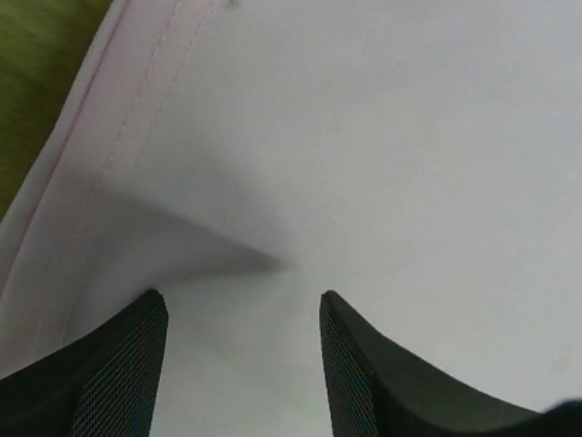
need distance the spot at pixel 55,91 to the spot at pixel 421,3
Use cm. Roughly 10 centimetres.
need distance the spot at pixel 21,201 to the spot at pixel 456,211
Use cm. Roughly 13 centimetres.
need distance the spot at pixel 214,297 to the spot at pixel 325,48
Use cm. Roughly 7 centimetres.
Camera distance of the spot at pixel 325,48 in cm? Around 15 centimetres.
